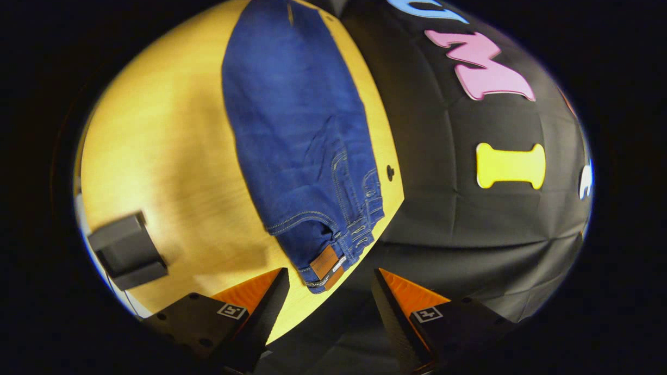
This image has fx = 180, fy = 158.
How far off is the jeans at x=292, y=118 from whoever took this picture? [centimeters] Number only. 20.6
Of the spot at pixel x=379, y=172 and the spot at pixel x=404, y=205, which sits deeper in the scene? spot at pixel x=404, y=205
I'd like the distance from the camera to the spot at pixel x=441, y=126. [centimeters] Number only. 47.8
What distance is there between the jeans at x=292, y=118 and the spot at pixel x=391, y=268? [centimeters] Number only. 73.5
